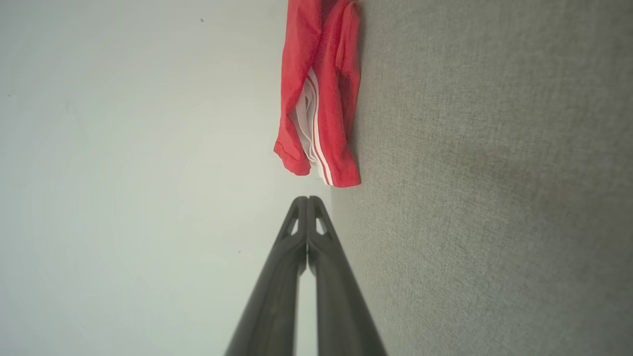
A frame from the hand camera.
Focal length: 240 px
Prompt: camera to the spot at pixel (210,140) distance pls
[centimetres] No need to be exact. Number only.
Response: 54

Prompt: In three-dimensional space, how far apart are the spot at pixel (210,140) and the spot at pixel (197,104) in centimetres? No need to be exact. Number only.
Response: 8

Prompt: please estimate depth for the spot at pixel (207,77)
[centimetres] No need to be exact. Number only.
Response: 49

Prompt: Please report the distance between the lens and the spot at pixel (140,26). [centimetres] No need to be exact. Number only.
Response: 44

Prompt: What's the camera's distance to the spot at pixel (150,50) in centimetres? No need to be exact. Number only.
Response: 46

